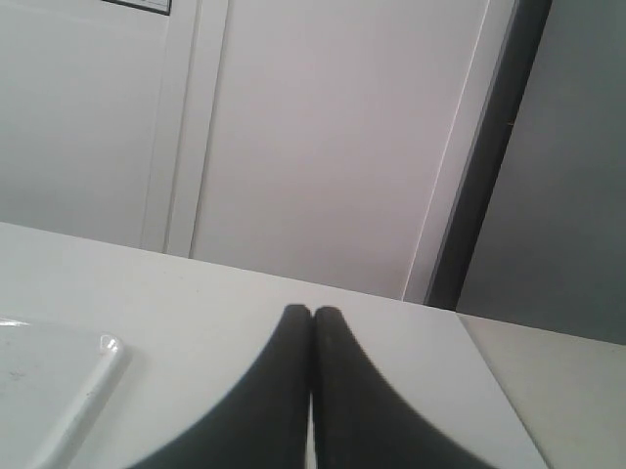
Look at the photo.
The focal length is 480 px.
Looking at this photo, what's the depth of the point at (215, 142)? No need to be exact. -> 104 centimeters
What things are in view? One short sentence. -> A pale flat surface with a rounded-corner object on it, a dark pointed gripper, and tall panels behind.
Of the point at (578, 354) and the point at (453, 194), which has the smaller depth? -> the point at (578, 354)
the depth at the point at (234, 278)? No need to be exact. -> 72 centimeters
The point at (59, 391) or the point at (256, 212): which one is nearer the camera? -> the point at (59, 391)
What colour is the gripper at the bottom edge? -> Black or very dark grey
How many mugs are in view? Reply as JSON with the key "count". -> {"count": 0}
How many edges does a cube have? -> Twelve edges
